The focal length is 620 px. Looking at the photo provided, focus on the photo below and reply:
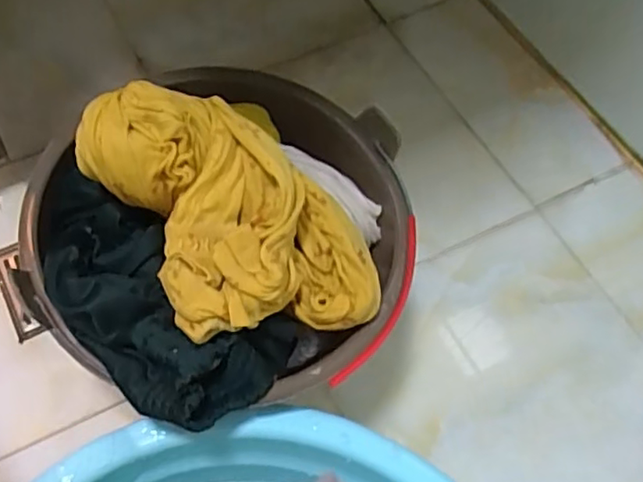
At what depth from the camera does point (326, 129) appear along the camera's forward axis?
497 mm

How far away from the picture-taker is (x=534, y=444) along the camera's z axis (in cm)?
57.7

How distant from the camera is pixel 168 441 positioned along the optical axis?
1.265 ft

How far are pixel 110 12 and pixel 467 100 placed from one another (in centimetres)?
42.6

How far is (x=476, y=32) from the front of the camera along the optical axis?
744 mm

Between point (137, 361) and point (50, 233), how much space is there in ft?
0.398

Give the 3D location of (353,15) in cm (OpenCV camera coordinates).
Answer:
(3.2, -26.1, 76.0)

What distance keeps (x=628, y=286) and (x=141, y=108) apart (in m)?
0.498

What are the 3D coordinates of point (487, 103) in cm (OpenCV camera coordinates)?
(17.2, -14.6, 71.9)

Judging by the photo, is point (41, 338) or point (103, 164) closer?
point (103, 164)

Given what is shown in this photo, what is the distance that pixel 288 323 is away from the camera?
41.6 cm

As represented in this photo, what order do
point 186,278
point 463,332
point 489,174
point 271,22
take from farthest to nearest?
point 271,22
point 489,174
point 463,332
point 186,278

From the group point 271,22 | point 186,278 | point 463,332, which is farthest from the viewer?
point 271,22

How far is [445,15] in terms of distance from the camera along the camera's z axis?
76.3 centimetres

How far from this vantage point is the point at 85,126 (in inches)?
14.66

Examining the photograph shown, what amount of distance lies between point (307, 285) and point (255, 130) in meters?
0.106

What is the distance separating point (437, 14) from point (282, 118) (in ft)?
1.132

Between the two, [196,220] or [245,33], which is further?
[245,33]

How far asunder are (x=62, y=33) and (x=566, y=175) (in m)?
0.590

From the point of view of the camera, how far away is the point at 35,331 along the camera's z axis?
55.1 centimetres

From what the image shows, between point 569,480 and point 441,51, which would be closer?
point 569,480

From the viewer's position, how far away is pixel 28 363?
1.776ft

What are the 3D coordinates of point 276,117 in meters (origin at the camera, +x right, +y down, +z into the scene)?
(-0.039, -0.100, 0.513)
